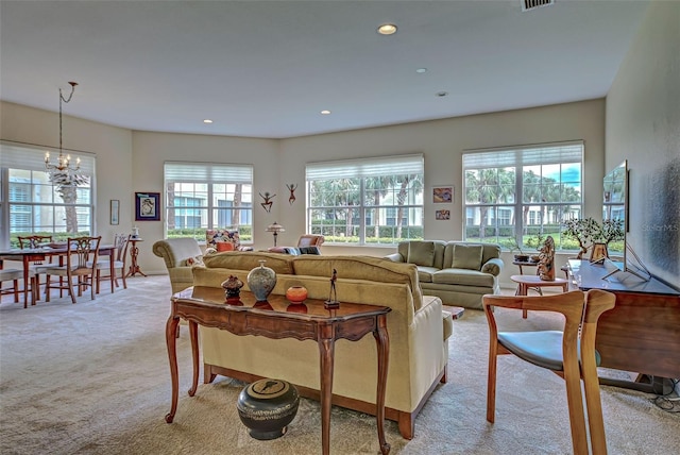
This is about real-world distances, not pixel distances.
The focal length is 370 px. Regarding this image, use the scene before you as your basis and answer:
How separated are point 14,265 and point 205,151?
12.3 ft

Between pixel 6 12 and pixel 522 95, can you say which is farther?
pixel 522 95

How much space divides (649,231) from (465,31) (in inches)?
92.1

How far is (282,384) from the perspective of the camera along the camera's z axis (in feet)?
6.44

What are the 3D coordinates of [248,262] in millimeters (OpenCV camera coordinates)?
(-619, 233, 2484)

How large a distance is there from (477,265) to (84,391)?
458cm

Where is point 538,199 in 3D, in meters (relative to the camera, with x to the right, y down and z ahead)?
(3.20, -0.46, 5.96)

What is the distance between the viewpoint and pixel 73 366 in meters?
2.91

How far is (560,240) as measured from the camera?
19.1ft

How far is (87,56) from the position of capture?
3965mm

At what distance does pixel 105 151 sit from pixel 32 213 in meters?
1.62

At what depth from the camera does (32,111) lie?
5.89 metres

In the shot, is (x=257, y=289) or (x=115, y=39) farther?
(x=115, y=39)

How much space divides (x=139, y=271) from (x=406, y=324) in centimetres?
681

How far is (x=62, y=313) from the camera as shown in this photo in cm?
454

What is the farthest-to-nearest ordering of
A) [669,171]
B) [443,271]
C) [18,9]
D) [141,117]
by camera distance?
[141,117], [443,271], [18,9], [669,171]

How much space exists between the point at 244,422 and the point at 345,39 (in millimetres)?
3358

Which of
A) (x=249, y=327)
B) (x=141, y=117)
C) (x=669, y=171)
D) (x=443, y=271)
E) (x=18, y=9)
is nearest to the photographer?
(x=249, y=327)

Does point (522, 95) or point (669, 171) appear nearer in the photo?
point (669, 171)

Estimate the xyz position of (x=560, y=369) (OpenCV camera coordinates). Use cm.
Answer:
(108, 69, 181)

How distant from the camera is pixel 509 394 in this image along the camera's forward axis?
244 cm

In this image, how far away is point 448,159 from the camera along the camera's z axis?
6551 millimetres

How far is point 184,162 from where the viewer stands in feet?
25.1
